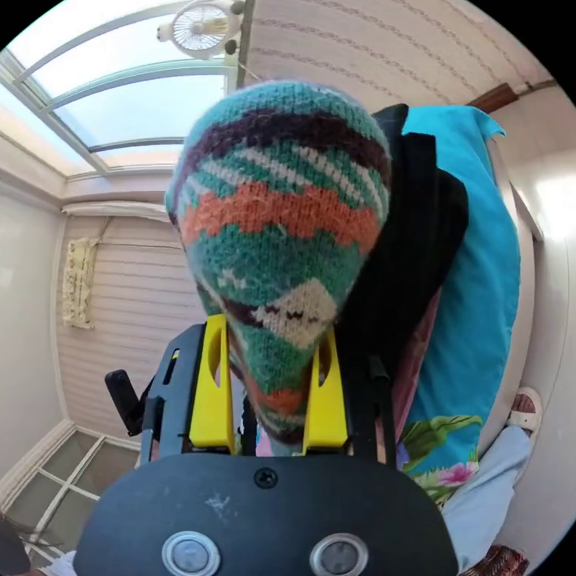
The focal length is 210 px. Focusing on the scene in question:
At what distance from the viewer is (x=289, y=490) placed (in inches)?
1.37

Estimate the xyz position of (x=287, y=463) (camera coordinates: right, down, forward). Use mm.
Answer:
(1, 45, 41)

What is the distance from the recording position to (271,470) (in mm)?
40

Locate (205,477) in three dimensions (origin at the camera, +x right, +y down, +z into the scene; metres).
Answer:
(-0.020, 0.047, 0.035)

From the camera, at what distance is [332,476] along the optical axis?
0.038 m

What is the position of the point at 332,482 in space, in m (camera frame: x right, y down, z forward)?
(0.013, 0.048, 0.037)

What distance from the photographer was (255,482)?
0.036 meters

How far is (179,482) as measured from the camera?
0.033m

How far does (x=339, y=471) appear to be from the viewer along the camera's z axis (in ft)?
0.129

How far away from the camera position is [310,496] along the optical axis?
1.33 inches

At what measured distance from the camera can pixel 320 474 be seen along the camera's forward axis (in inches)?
1.52

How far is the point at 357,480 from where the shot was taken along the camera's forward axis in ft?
0.122
